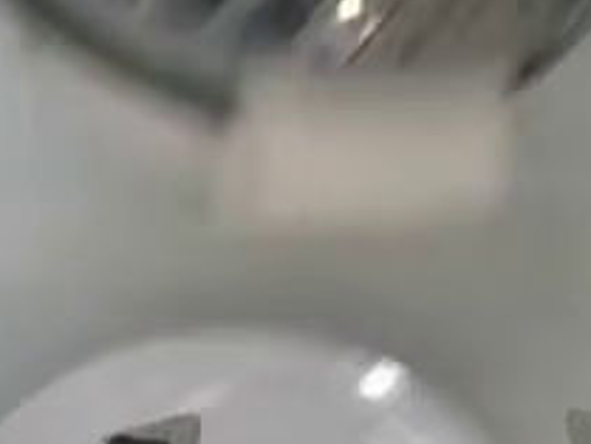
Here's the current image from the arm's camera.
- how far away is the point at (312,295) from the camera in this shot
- 18.9 inches
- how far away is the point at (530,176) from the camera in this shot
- 20.1 inches
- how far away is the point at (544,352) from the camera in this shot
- 19.5 inches
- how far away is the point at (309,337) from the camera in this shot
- 18.7 inches
